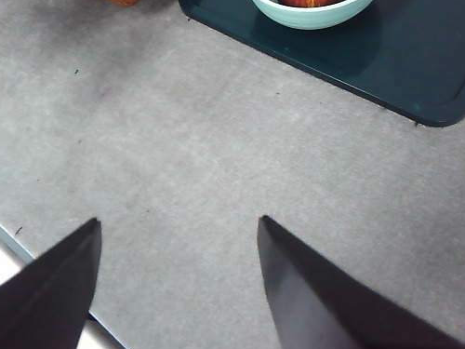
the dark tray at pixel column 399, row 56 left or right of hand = right
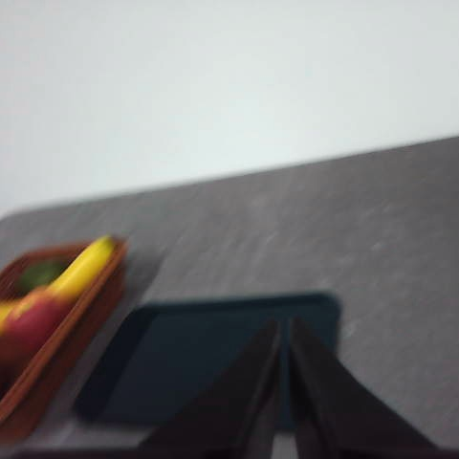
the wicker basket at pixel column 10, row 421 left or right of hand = left
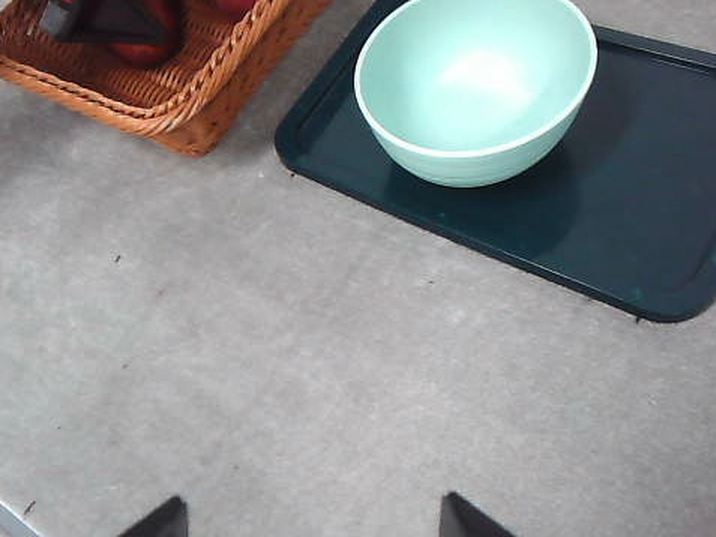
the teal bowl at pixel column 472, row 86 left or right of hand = right
